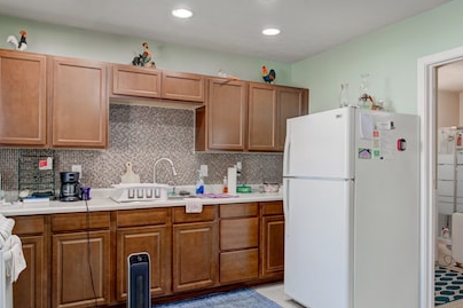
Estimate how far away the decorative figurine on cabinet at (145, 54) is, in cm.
344.3
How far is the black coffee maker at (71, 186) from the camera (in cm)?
315.6
